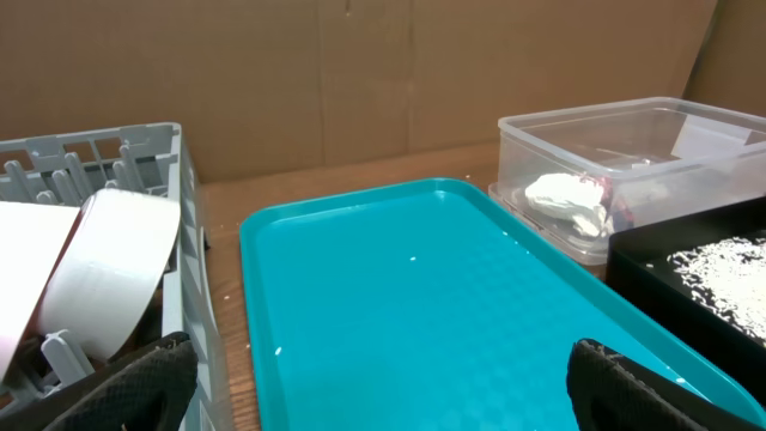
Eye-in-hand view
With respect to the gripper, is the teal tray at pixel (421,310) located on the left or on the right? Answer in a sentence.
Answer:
Relative to the end effector, the teal tray at pixel (421,310) falls on the right.
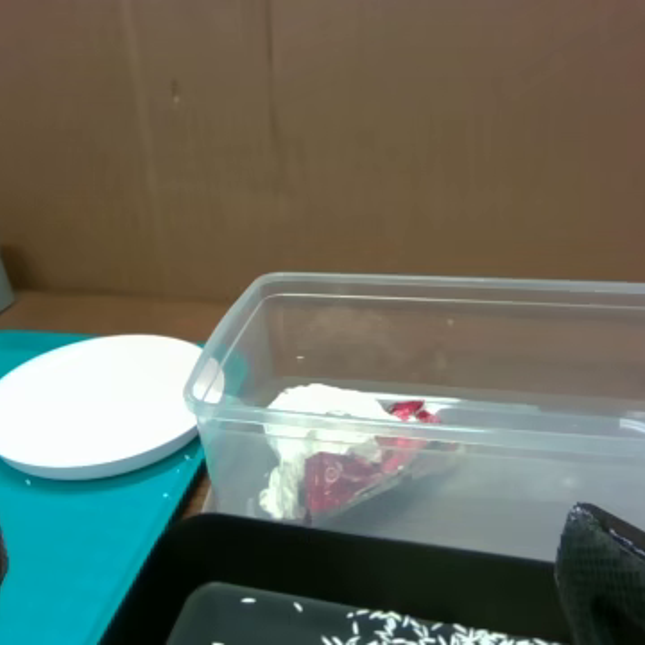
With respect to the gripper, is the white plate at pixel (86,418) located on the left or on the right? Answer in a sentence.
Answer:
Relative to the end effector, the white plate at pixel (86,418) falls on the left.
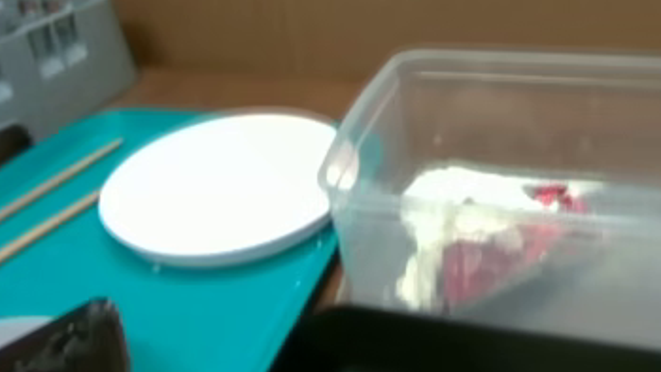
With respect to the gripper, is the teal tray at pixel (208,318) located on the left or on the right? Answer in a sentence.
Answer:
Relative to the end effector, the teal tray at pixel (208,318) falls on the left.
